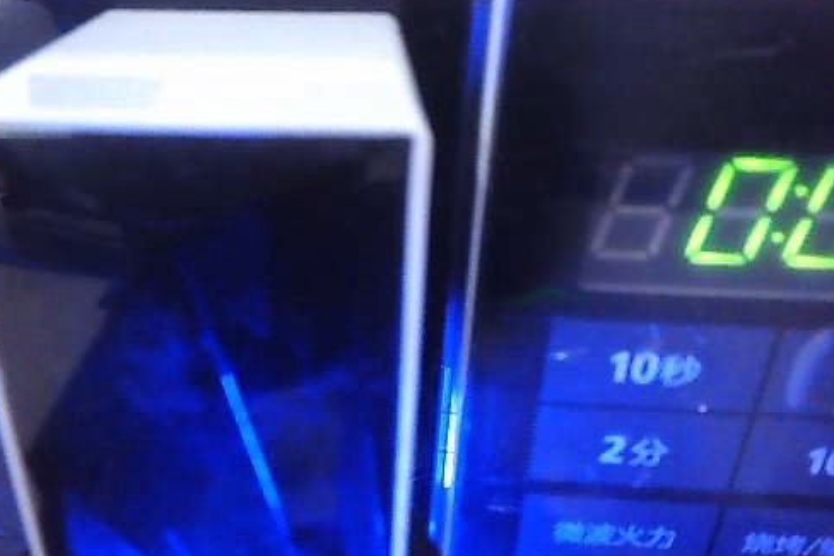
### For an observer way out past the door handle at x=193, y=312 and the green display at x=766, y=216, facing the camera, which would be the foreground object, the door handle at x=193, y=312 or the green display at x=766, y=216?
the green display

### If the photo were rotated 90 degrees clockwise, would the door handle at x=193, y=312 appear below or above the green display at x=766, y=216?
above

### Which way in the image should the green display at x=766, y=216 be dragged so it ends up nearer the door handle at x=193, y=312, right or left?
left

